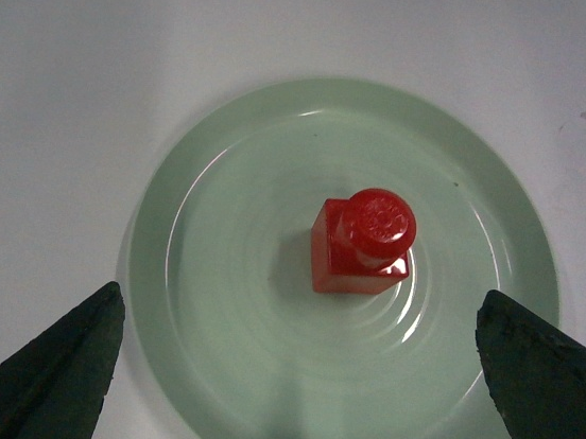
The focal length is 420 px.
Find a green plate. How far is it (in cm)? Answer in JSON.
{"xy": [235, 362], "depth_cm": 17.7}
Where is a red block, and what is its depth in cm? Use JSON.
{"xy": [361, 244], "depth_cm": 14.6}
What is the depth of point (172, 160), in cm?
20.0
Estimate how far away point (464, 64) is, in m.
0.258
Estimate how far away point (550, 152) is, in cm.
23.4
